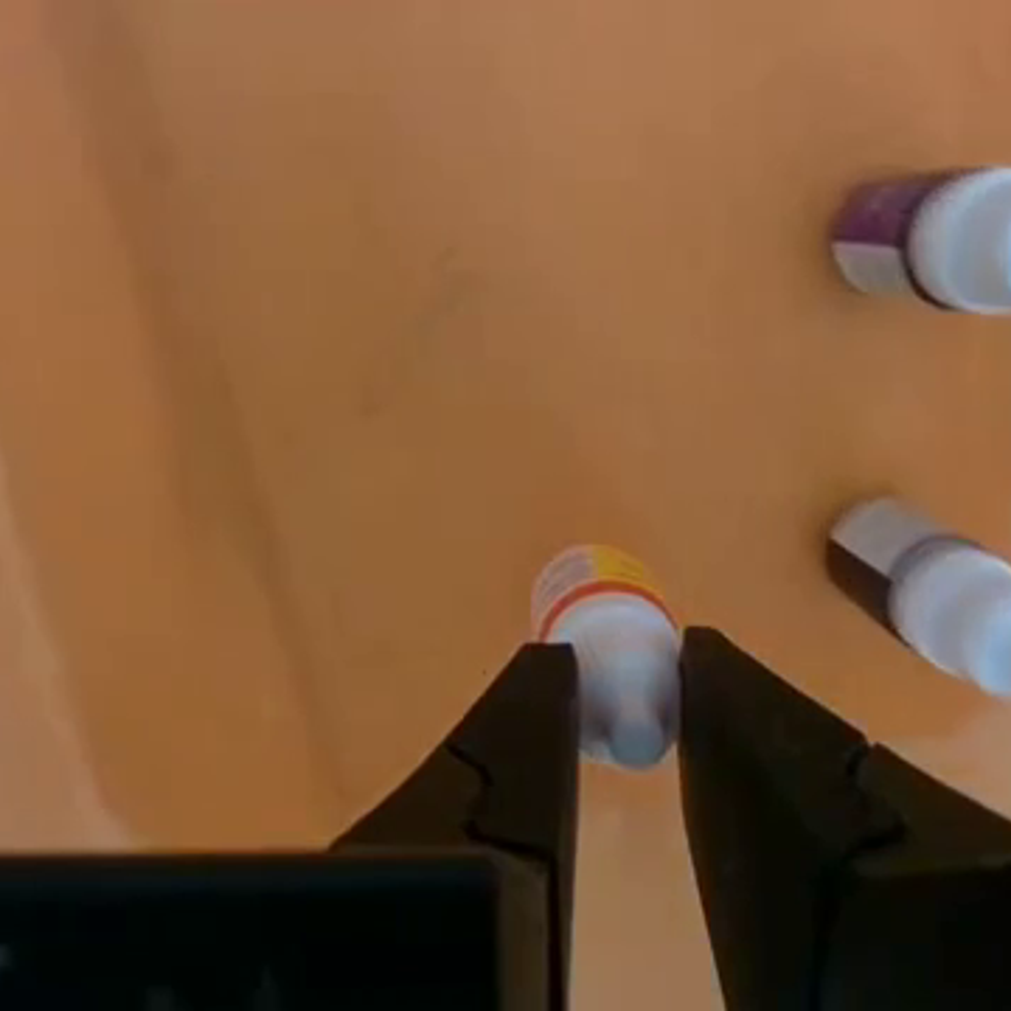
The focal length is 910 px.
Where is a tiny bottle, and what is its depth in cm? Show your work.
Location: (928, 579)
Edge pixels: (923, 657), (991, 554)
Size in the image = √((991 − 923)² + (657 − 554)²) = 123 px
Real size ≈ 1.8 cm
Distance from the camera = focal length × real size ÷ size in the image = 910 × 1.8 ÷ 123 = 13.3 cm
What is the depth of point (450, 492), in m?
0.140
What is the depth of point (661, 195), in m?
0.131
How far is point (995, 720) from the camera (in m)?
0.171
